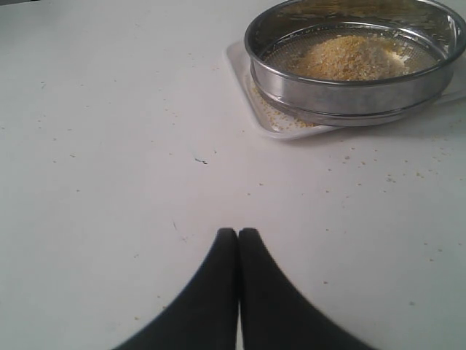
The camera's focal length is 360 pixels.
Along the gripper's pointing direction, would the sieve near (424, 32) lie beyond a 43 cm advance? (yes/no)
no
The white tray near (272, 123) — how far ahead of the fingertips along the approach axis? (Unit: cm) Tell me briefly.
Roughly 24.0 cm ahead of the tips.
Verify: TCP axis passes within 2 cm of the white tray. (yes/no)
no
The gripper needs to line up with the sieve; what side-to-side move does that take? (Unit: cm) Answer in a sentence.
That's 20.7 cm right.
